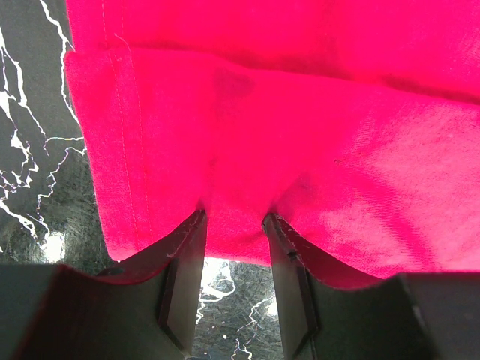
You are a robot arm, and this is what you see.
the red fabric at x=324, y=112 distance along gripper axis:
16 mm
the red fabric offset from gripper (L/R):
right by 35 mm
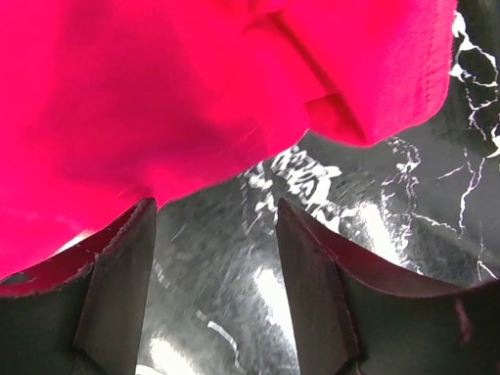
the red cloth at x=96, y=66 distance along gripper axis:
9 mm
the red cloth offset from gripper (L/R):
left by 33 mm
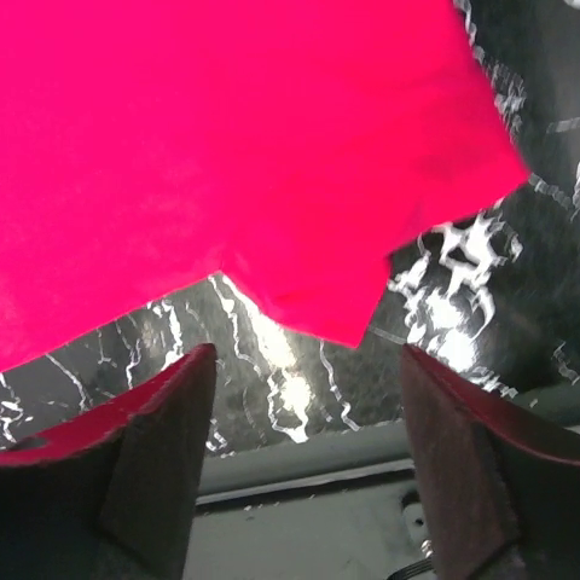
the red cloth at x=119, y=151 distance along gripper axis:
154 mm
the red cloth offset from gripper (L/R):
left by 107 mm
